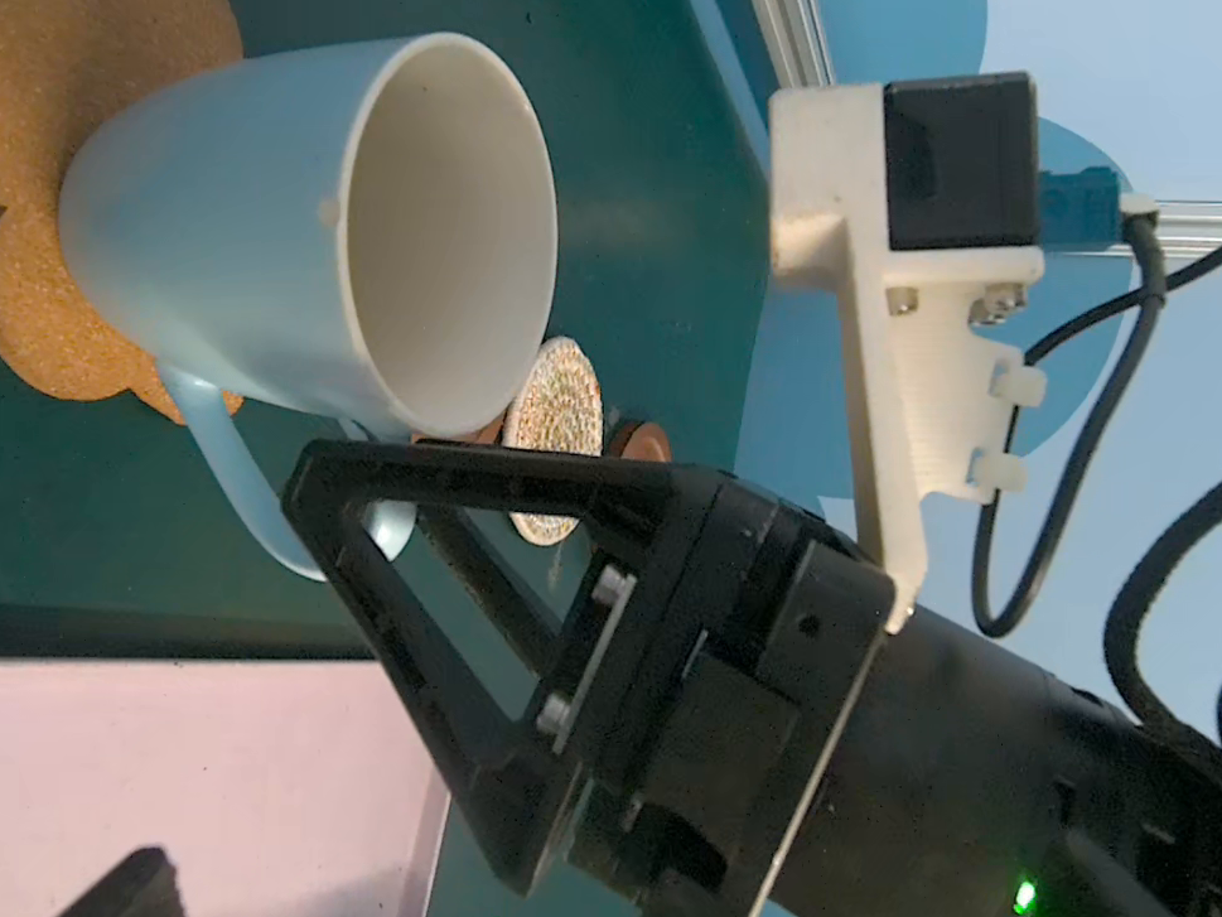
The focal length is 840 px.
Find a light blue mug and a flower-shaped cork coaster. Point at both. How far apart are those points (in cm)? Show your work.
Light blue mug: at (309, 212), depth ≈ 15.5 cm
Flower-shaped cork coaster: at (57, 44), depth ≈ 20.2 cm
Difference in the image plane ≈ 9.0 cm
Depth difference = 20.2 − 15.5 = 4.7 cm
Distance = √(difference in the image plane² + depth difference²) = √(9.0² + 4.7²) = 10.2 cm
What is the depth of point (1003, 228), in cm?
13.5
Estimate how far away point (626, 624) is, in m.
0.13
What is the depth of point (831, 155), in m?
0.14
